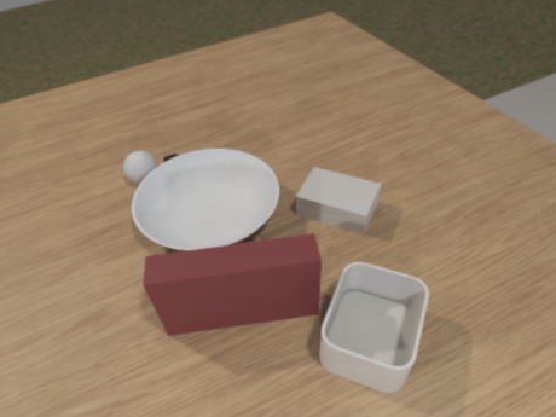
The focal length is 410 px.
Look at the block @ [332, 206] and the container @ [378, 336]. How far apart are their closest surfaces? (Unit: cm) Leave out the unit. 7.4
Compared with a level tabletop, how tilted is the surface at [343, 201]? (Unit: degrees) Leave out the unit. 0
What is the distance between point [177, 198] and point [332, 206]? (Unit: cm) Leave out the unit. 19.0
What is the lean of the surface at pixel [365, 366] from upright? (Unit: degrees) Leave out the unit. 1
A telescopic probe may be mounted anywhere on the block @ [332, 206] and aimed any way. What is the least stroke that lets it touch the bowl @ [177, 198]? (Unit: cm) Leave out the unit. 1.9
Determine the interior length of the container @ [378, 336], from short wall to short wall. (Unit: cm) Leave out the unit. 8.5
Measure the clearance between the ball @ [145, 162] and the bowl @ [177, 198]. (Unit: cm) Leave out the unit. 1.5
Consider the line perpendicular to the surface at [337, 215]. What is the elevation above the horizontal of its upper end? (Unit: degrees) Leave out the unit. 0
